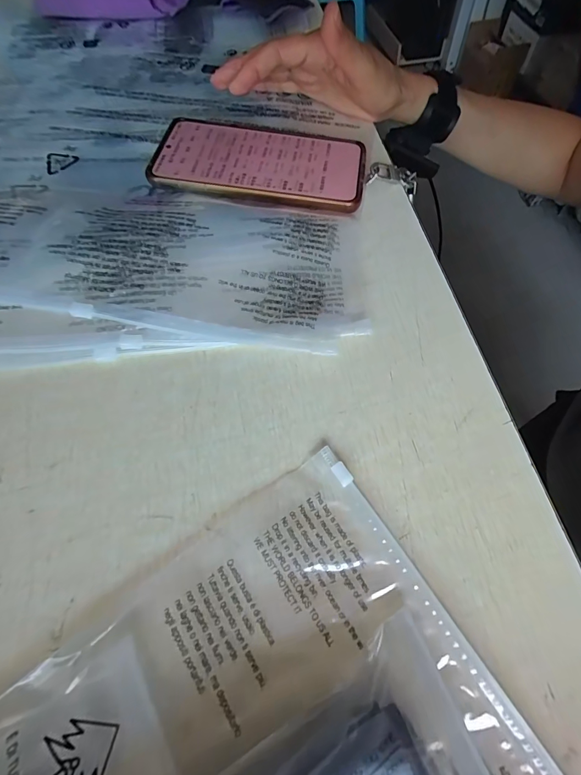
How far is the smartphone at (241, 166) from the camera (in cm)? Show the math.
Opposite edges: (155, 150), (365, 177)
True size across the line of sight ≈ 16.9 cm
Size in the image = √((365 - 155)² + (177 - 150)²) = 212 px
Focal length ≈ 380 px
Depth = focal length × true size / size in the image = 380 × 16.9 / 212 = 30.3 cm
